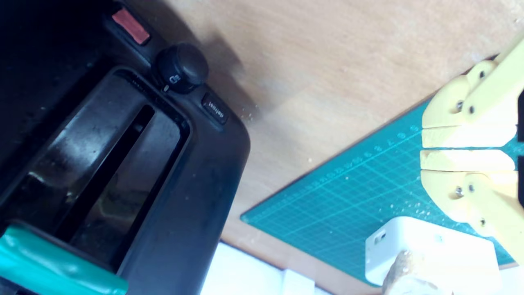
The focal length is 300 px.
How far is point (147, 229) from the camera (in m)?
0.197
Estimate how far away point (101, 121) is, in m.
0.199
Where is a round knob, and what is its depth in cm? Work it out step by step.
Position in the image: (181, 67)
Edge pixels: (159, 80), (203, 55)
Apparent size = √((203 − 159)² + (80 − 55)²) = 51 px
Physical size ≈ 4.1 cm
Distance from the camera = focal length × physical size / apparent size = 300 × 4.1 / 51 = 24.1 cm
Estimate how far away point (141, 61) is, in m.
0.235
